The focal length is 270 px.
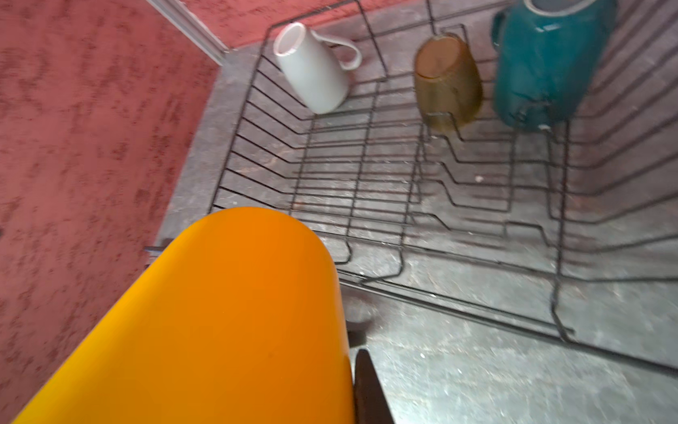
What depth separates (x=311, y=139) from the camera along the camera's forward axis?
1.574 ft

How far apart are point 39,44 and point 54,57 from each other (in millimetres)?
24

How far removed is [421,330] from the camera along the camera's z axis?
311mm

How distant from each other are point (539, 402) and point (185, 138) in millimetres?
844

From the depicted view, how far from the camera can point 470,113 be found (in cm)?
30.6

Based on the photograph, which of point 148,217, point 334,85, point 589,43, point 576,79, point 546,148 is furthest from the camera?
point 148,217

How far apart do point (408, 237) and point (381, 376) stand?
0.156m

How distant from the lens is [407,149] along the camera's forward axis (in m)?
0.382

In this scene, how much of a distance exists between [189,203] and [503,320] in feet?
2.045

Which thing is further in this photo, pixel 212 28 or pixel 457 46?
pixel 212 28

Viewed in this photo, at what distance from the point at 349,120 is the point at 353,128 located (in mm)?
20

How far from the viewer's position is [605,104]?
0.928 feet

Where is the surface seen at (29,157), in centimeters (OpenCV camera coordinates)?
(-57.7, -9.5, 50.5)

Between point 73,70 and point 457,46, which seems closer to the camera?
point 457,46

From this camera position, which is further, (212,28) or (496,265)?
(212,28)

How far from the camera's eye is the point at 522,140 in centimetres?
31.1

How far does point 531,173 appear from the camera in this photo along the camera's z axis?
298 mm

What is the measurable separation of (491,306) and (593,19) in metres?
0.238

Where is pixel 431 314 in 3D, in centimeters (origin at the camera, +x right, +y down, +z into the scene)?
(10.5, 10.9, 31.1)

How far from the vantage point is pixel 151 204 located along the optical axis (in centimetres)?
68.7

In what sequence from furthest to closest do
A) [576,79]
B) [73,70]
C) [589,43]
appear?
[73,70]
[576,79]
[589,43]

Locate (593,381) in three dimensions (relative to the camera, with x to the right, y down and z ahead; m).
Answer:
(0.218, 0.136, 0.235)

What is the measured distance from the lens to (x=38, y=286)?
538 mm
